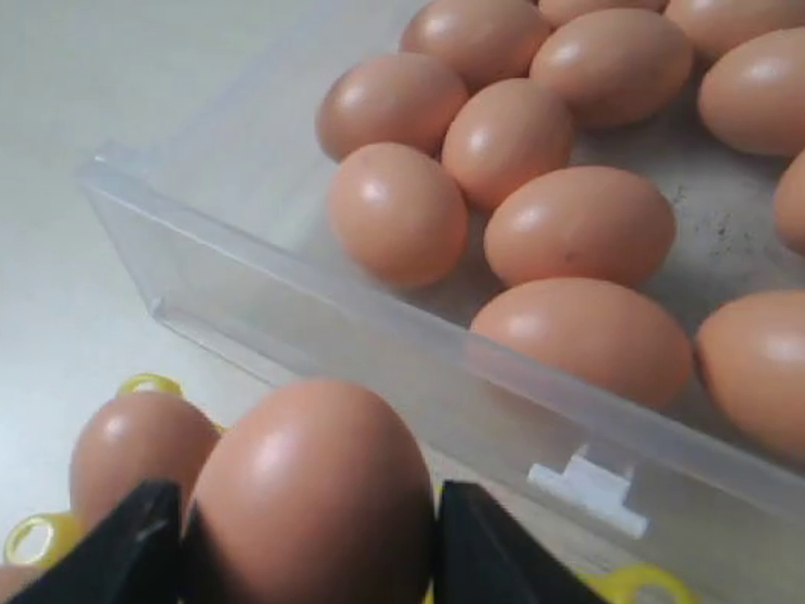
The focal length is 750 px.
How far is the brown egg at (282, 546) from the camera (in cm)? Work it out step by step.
Physical size: about 3.7 cm
Edges: (185, 541), (430, 556)
Size in pixels = sqrt((430 - 185)^2 + (556 - 541)^2) = 245 px
Depth = focal length * physical size / size in pixels = 750 * 3.7 / 245 = 11.3 cm
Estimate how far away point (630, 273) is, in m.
0.22
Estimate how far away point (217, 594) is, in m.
0.11
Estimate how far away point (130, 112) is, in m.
0.36
